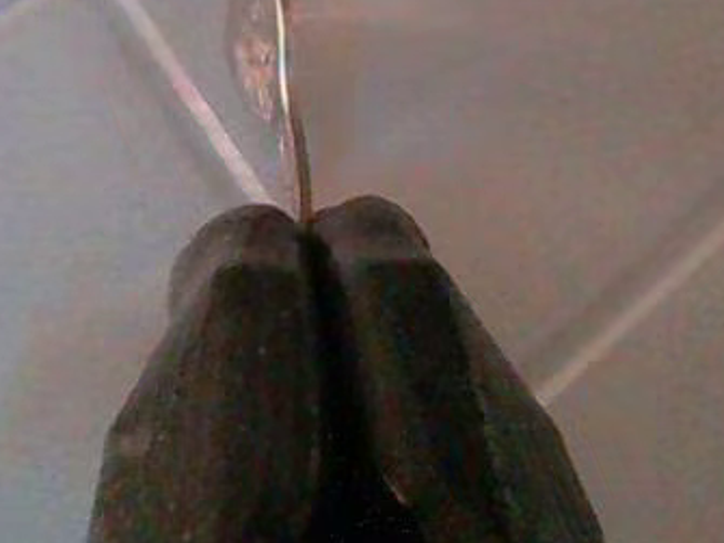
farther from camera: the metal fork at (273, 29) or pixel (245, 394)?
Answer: the metal fork at (273, 29)
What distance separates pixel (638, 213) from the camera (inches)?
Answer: roughly 4.5 inches
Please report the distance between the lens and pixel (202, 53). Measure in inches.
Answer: roughly 5.2 inches
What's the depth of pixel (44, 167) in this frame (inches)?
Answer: roughly 4.8 inches
